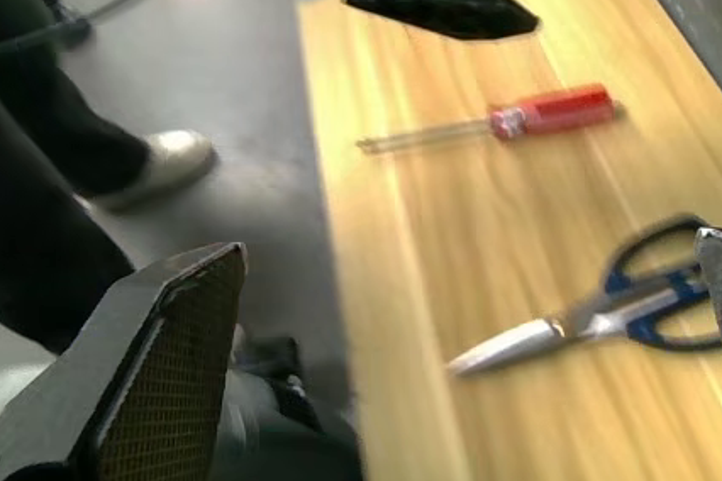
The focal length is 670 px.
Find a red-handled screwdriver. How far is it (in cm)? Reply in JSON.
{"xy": [570, 109], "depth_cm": 47.2}
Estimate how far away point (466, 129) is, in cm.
48.8
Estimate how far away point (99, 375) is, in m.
0.064
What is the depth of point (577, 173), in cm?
44.7
